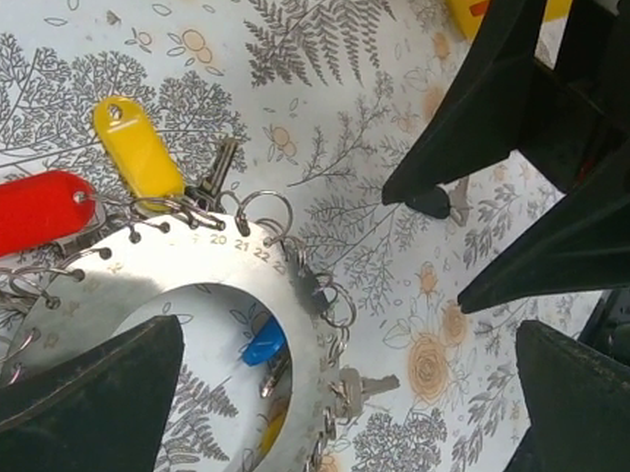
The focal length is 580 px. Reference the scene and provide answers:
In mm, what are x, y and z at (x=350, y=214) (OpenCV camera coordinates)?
(20, -12, 318)

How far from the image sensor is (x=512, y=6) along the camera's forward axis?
0.228 metres

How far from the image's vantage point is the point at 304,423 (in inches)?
9.92

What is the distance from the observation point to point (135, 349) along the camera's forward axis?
0.399 feet

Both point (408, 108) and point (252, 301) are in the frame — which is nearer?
point (252, 301)

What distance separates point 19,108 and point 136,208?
0.053 meters

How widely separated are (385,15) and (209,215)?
0.219 metres

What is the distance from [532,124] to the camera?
0.267 metres

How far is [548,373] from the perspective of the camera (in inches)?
4.74

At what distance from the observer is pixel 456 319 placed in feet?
1.226

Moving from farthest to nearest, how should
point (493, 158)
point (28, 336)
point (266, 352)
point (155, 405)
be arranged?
point (493, 158) > point (266, 352) > point (28, 336) > point (155, 405)

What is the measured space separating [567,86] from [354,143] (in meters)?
0.125

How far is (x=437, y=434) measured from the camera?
0.341 metres

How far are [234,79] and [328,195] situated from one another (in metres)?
0.075

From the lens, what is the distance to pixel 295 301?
0.811 feet

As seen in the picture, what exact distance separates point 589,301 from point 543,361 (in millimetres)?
460

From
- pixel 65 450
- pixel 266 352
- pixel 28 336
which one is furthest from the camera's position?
pixel 266 352

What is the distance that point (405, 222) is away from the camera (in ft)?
1.152

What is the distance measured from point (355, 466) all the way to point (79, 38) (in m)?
0.233

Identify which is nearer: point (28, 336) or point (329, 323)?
point (28, 336)

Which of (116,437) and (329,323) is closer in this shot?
(116,437)

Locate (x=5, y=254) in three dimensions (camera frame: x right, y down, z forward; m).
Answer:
(-0.100, 0.006, 0.192)

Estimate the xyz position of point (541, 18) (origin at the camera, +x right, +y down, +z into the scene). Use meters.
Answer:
(0.093, -0.089, 0.231)
